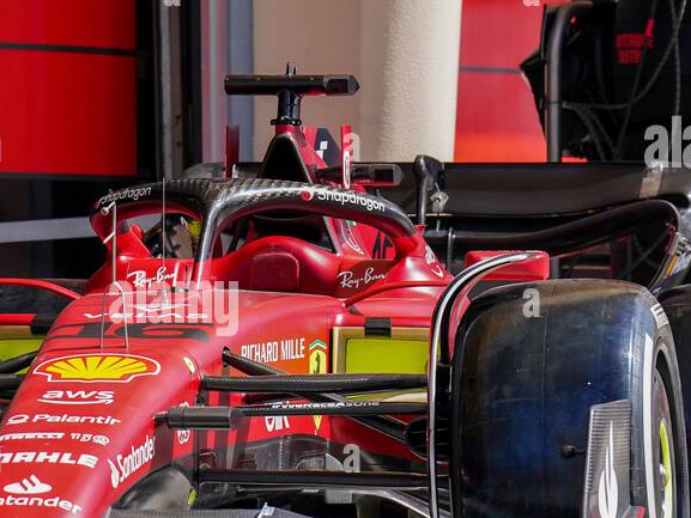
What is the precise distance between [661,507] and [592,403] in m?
0.45

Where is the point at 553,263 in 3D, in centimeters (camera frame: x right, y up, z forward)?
(84, -2, 1013)

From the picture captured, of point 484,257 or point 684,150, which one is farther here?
point 684,150

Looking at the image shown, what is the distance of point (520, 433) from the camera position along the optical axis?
5.41 m

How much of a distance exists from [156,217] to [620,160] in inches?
98.4

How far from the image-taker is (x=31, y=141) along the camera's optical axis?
11.5 m

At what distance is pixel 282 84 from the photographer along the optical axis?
27.5 ft

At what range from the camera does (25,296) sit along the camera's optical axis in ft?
28.5

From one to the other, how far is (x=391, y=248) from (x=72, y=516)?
11.2ft

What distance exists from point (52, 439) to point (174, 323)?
0.81 m

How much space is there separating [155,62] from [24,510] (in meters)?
6.56

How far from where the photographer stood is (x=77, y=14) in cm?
1165

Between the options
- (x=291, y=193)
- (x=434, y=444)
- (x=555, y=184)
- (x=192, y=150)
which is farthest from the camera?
(x=192, y=150)

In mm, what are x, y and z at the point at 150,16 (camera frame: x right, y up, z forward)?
(-928, 1157, 11802)

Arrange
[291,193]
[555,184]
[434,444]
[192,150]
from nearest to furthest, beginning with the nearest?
[434,444], [291,193], [555,184], [192,150]

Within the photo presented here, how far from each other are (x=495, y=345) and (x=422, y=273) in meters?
1.76

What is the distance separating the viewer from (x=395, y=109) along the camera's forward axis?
453 inches

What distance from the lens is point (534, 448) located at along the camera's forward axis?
5392mm

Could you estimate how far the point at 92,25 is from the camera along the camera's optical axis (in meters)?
11.7

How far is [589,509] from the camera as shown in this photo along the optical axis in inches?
207

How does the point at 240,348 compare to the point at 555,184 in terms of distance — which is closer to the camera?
the point at 240,348

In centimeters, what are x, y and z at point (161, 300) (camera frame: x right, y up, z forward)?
(-48, -11, 646)

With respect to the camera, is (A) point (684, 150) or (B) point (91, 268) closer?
(A) point (684, 150)
